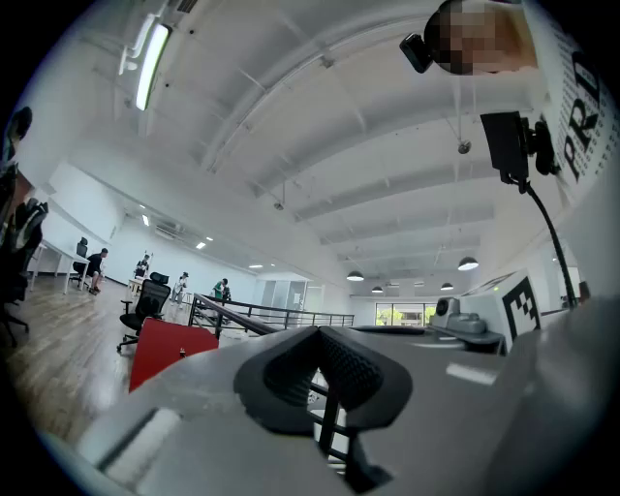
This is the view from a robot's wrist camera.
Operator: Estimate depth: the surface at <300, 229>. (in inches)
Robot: About 174.7 inches
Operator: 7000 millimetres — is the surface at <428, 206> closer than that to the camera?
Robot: Yes
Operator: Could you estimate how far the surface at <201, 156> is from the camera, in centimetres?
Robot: About 209.6 centimetres
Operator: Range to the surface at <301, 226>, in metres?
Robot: About 4.472 metres
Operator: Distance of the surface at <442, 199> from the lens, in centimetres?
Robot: About 256.2 centimetres
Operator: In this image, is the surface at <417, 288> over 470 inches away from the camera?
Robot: No
